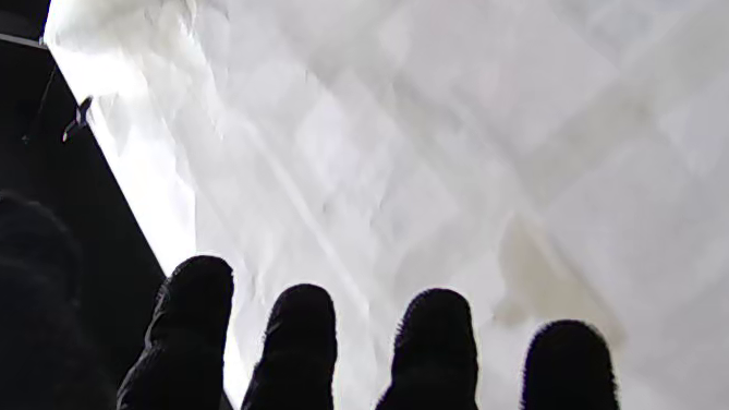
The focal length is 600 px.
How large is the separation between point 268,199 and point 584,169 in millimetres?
389

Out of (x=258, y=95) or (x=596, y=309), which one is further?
(x=258, y=95)

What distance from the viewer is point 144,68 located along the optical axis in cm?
94.7

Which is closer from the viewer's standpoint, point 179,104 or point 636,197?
point 636,197

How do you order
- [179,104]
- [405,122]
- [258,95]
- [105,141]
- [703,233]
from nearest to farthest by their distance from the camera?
[703,233] < [405,122] < [258,95] < [179,104] < [105,141]

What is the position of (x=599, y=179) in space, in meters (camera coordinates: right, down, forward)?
(0.204, -0.023, 0.572)

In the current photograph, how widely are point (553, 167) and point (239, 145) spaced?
420 millimetres

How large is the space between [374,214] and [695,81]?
12.70 inches

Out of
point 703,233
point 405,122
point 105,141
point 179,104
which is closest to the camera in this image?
point 703,233

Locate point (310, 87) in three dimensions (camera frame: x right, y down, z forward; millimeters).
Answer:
(-70, -146, 744)

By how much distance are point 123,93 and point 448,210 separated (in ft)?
2.123

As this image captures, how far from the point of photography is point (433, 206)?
65.7cm

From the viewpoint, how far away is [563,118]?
58.8 cm

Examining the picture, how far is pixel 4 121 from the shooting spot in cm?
325.1

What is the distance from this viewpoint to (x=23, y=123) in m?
3.362

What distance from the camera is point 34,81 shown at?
3312mm

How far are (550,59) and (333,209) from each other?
287 mm

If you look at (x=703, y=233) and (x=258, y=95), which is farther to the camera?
(x=258, y=95)

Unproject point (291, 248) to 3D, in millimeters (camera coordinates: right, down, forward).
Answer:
(-97, 56, 771)

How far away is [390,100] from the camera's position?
681 millimetres

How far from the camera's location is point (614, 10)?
1.861ft

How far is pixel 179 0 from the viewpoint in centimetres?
88.8

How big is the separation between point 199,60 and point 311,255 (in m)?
0.350
